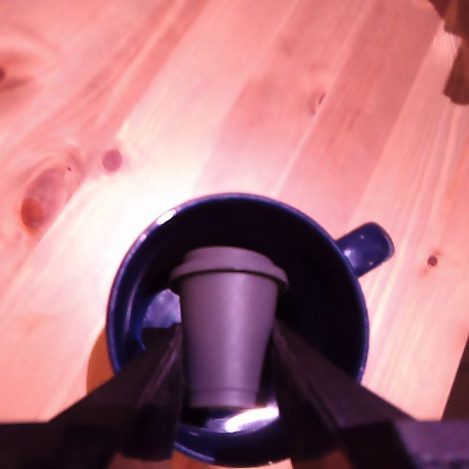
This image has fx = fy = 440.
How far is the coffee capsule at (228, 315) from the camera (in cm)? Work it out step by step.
Actual size ≈ 4.2 cm
Edges: (228, 246), (228, 409)
Apparent size = 409 - 246 = 163 px
Depth = focal length * actual size / apparent size = 440 * 4.2 / 163 = 11.3 cm
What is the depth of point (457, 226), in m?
0.262
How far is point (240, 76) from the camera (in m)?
0.269
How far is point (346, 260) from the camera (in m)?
0.143
